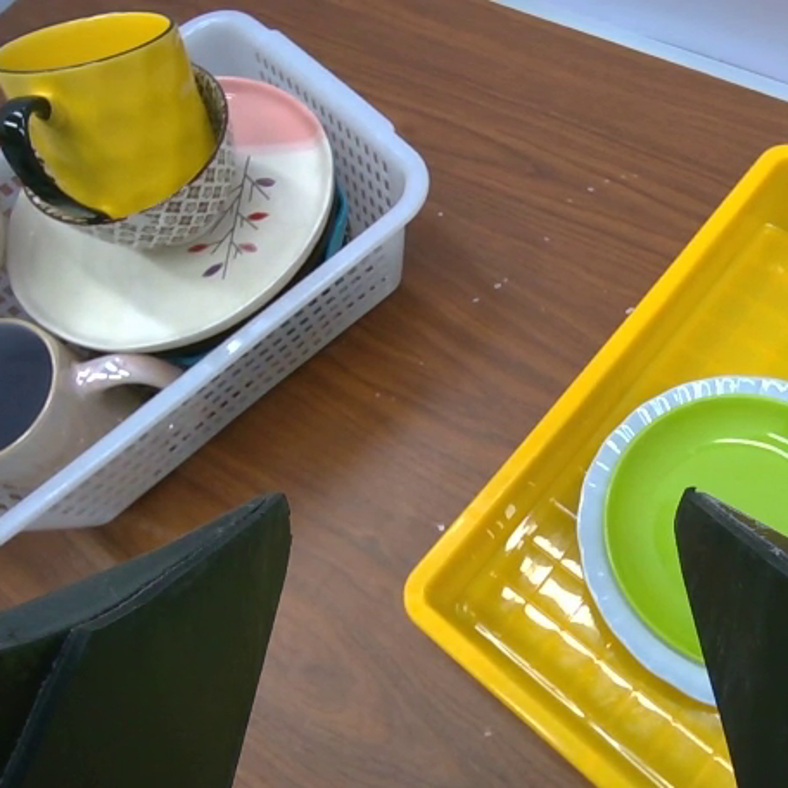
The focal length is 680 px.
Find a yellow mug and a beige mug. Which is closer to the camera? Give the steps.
Yellow mug: at (106, 108), depth ≈ 31.1 cm
Beige mug: at (11, 405), depth ≈ 36.3 cm
Compare the depths: 31.1 < 36.3
Answer: yellow mug
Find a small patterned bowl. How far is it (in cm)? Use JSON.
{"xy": [190, 211], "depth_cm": 35.9}
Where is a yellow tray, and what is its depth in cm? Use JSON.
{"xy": [743, 303], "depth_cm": 45.2}
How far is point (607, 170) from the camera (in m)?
0.517
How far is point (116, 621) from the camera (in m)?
0.081
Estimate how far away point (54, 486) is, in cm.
35.1
